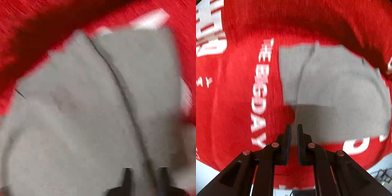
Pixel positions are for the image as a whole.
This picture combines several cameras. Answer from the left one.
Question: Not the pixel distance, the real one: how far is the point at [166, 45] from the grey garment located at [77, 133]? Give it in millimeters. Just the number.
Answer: 151

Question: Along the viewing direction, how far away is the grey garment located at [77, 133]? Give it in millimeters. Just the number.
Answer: 235

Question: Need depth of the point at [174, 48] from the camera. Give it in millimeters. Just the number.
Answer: 185

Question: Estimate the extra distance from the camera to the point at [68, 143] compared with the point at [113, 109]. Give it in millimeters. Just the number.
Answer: 37

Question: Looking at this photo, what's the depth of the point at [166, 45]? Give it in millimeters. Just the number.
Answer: 184

